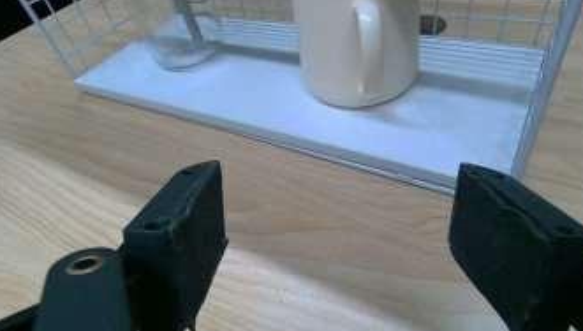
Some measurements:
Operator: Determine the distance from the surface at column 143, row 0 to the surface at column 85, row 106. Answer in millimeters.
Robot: Best guess: 131 mm.
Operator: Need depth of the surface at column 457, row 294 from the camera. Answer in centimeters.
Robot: I'd say 17.8 cm.
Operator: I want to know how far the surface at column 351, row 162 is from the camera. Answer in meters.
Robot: Depth: 0.247 m.
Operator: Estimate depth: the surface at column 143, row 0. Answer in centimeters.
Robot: Maybe 30.7 cm.
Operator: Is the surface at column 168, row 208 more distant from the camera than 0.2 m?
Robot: No.
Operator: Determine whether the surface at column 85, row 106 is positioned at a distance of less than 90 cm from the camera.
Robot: Yes.
